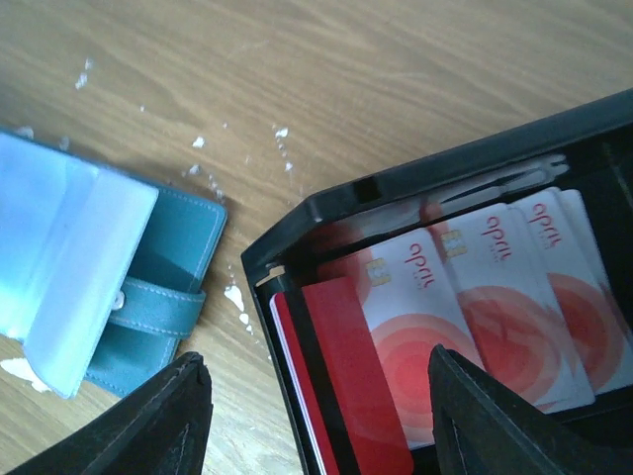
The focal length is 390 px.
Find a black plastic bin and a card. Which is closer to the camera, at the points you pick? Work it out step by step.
Black plastic bin: at (591, 134), depth ≈ 10.4 cm
Card: at (406, 294), depth ≈ 16.8 cm
Compare the depths: 10.4 < 16.8
Closer to the camera: black plastic bin
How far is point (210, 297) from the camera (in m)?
0.19
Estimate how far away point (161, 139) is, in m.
0.21
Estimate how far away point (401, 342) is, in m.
0.17
